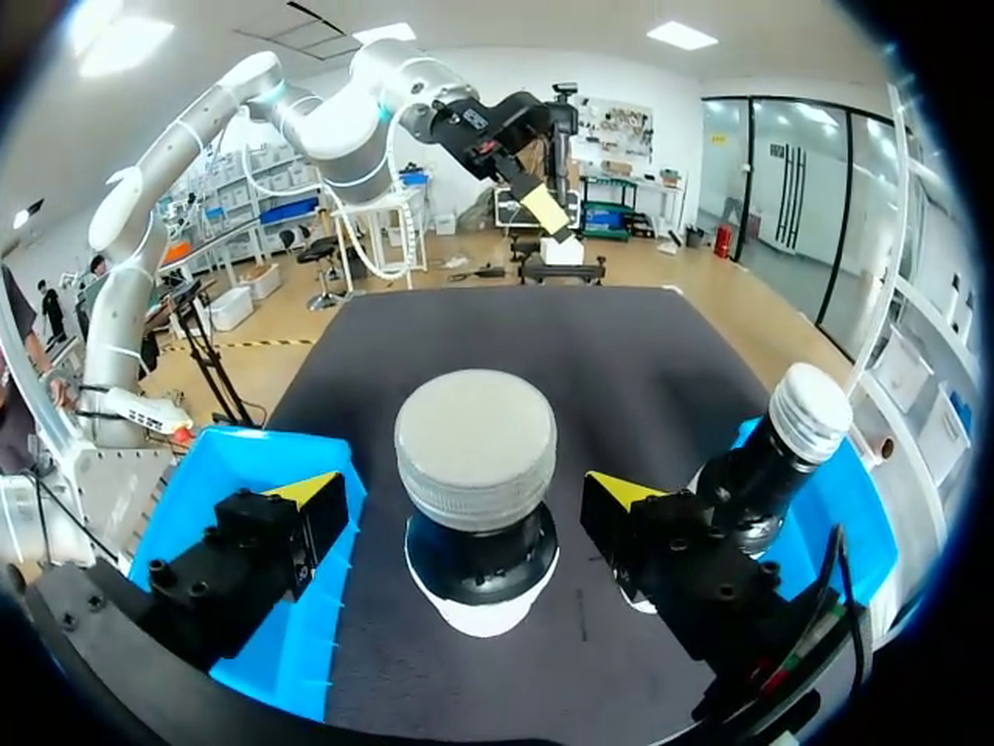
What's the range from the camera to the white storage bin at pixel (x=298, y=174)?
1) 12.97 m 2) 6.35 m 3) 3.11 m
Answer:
3
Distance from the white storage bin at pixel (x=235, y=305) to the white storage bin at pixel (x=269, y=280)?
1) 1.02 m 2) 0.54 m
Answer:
2
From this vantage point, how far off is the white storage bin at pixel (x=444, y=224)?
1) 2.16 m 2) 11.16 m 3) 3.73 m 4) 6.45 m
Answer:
3
